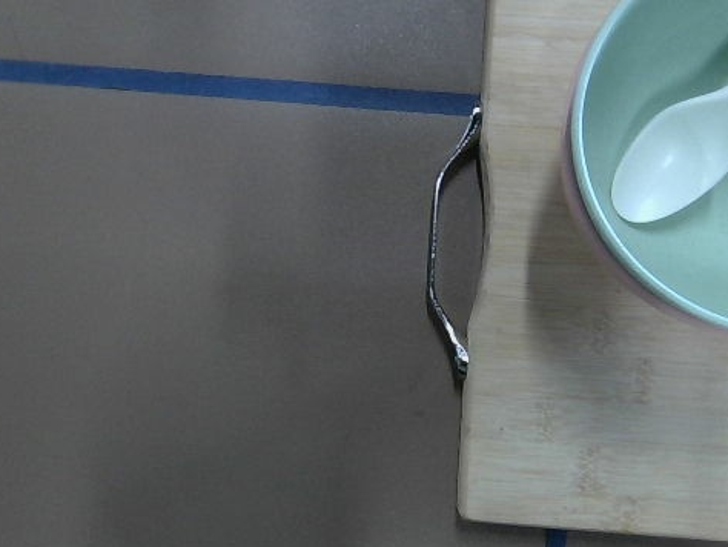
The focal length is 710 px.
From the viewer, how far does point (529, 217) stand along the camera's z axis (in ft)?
0.980

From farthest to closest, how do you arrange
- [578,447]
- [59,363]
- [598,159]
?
[59,363] > [578,447] > [598,159]

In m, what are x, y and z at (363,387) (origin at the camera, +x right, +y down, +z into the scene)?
(0.000, 0.050, 0.308)

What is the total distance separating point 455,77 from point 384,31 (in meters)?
0.038

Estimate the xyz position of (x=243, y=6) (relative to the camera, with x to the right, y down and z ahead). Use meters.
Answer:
(-0.054, -0.120, 0.325)

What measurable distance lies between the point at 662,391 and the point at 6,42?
0.327 metres

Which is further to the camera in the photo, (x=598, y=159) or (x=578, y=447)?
(x=578, y=447)

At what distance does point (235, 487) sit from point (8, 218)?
0.157m

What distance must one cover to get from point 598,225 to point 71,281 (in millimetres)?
225

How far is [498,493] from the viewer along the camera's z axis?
11.40 inches

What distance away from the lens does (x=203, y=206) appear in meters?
0.317

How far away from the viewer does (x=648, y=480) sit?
288mm

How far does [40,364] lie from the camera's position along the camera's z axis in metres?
0.315

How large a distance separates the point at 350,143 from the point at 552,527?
0.186 metres

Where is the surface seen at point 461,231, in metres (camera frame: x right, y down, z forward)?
(0.043, -0.018, 0.312)

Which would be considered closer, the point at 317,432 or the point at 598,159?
the point at 598,159

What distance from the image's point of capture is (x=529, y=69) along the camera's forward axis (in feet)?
0.998

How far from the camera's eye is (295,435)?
307 mm

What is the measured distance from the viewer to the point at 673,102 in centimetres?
27.7

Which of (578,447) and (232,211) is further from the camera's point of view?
(232,211)

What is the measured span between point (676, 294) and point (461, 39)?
0.516 ft

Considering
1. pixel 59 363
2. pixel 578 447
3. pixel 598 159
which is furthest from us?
pixel 59 363

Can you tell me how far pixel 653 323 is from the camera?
0.293 m
